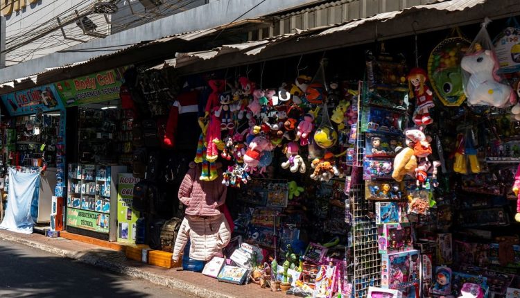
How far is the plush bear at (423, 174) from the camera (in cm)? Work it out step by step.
Endpoints: (426, 159), (417, 186)
Physical span ≈ 28.8 cm
Span in the image = √((426 − 417)² + (186 − 159)²) = 28 px
Focal length ≈ 480 px
Distance from the camera = focal length × physical span ÷ span in the image = 480 × 28.8 ÷ 28 = 493.7 cm
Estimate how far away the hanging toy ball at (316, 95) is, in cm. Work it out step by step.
Endpoints: (305, 93), (326, 93)
Physical span ≈ 25.6 cm
Span in the image = 326 − 305 = 21 px
Distance from the camera = focal length × physical span ÷ span in the image = 480 × 25.6 ÷ 21 = 585.1 cm
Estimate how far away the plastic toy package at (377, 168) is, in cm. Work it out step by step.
Endpoints: (363, 168), (392, 168)
Physical span ≈ 31.3 cm
Span in the image = 392 − 363 = 29 px
Distance from the camera = focal length × physical span ÷ span in the image = 480 × 31.3 ÷ 29 = 518.1 cm
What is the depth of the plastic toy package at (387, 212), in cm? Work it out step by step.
Endpoints: (375, 212), (400, 212)
Physical span ≈ 27.1 cm
Span in the image = 400 − 375 = 25 px
Distance from the camera = focal length × physical span ÷ span in the image = 480 × 27.1 ÷ 25 = 520.3 cm
